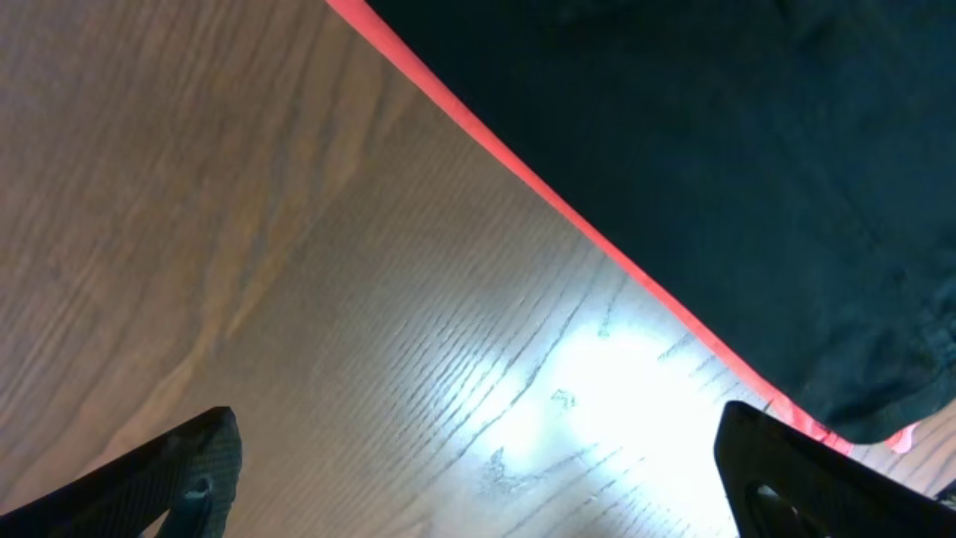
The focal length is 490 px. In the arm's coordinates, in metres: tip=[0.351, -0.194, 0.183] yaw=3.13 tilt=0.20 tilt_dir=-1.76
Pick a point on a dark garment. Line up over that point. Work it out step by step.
Dark garment: pixel (735, 124)
Where the gripper would land: (463, 251)
Gap right in the picture ~ 0.147 m
Gap up in the picture ~ 0.073 m
Picture right, in the arm's axes = (cos(yaw), sin(yaw)) = (cos(3.13), sin(3.13)) = (-1.000, 0.012)
Picture up, in the arm's axes = (-sin(yaw), cos(yaw)) = (-0.012, -1.000)
Move = gap right * picture right + gap up * picture up = 0.147 * (-1.000, 0.012) + 0.073 * (-0.012, -1.000) = (-0.148, -0.071) m
Goal = tip + move = (0.351, -0.194) + (-0.148, -0.071) = (0.203, -0.265) m
Length of the move = sqrt((-0.148)**2 + (-0.071)**2) = 0.164 m
Lined up already (within 0.02 m)? 0.164 >= 0.02, so no
